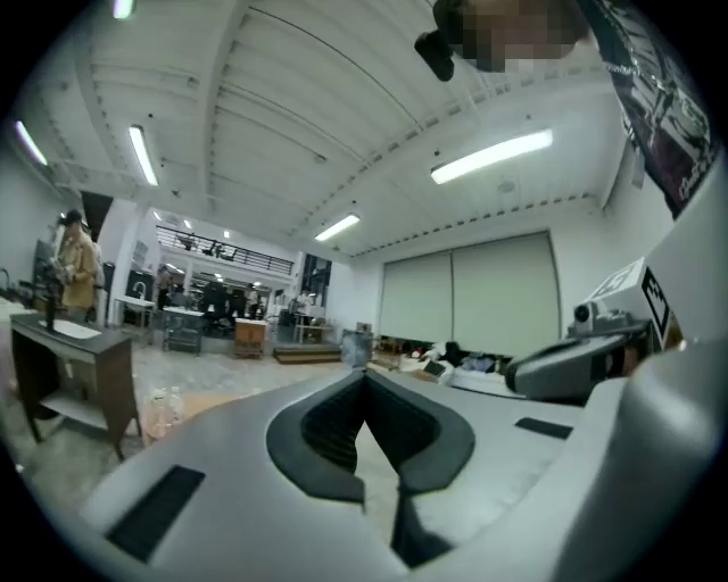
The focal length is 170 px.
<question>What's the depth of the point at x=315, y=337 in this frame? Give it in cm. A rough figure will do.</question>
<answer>526 cm.</answer>
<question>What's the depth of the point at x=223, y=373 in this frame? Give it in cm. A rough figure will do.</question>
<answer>203 cm.</answer>
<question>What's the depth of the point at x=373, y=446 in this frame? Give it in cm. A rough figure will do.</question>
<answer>121 cm.</answer>
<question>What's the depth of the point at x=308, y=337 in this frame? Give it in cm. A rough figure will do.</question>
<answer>507 cm.</answer>
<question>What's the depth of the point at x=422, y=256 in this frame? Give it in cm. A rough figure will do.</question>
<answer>372 cm.</answer>
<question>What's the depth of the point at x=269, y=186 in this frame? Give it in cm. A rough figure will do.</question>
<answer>225 cm.</answer>
